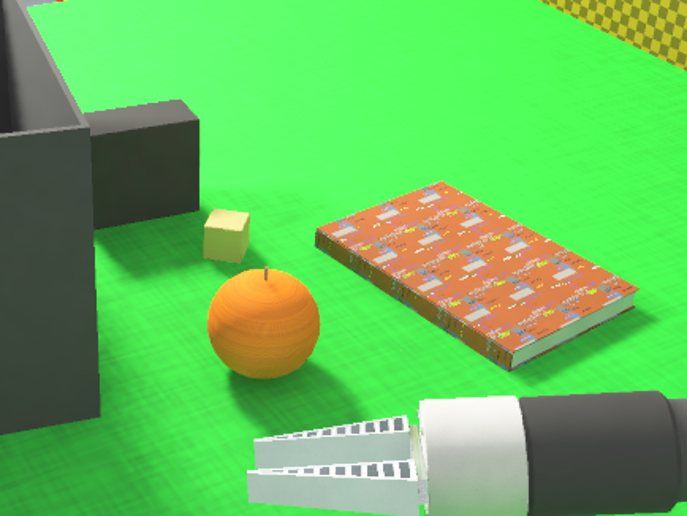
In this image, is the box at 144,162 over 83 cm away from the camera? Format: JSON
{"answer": true}

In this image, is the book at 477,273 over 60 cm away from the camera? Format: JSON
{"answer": true}

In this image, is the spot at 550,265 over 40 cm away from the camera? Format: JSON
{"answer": true}

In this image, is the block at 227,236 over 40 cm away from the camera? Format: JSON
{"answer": true}

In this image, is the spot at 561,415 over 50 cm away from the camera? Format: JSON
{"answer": true}

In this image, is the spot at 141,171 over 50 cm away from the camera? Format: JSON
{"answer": true}

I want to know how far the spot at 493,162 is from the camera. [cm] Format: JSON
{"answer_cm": 122.8}

